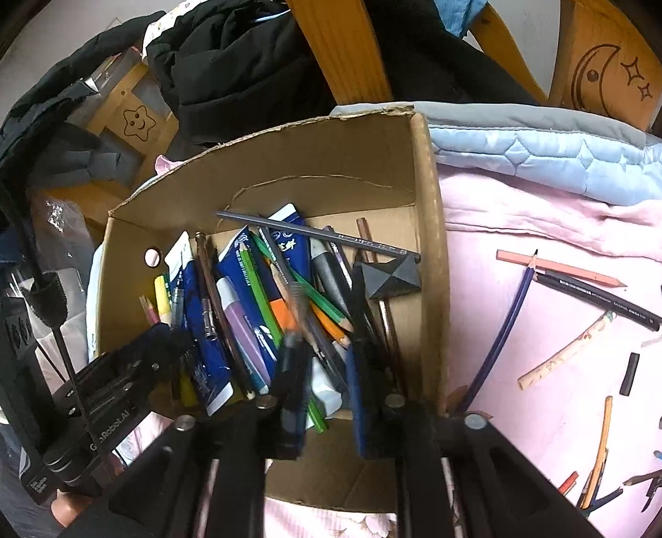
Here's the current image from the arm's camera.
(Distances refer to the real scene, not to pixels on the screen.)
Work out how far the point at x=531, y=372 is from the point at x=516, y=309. 5.3 centimeters
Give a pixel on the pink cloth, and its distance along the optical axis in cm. x=531, y=217, 15.6 centimeters
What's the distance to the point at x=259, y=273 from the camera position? 19.1 centimeters
